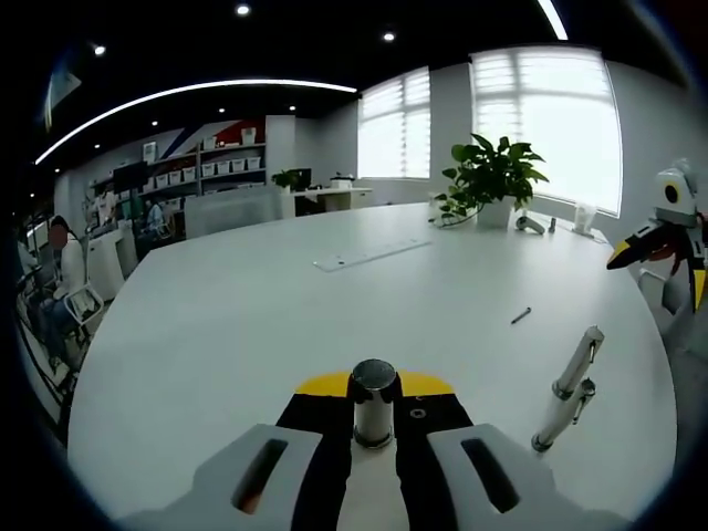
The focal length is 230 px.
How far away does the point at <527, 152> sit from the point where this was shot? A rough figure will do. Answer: 0.6 m
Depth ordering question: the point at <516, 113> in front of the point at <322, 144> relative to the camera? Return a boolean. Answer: true
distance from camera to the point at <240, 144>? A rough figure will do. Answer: 3.9 m
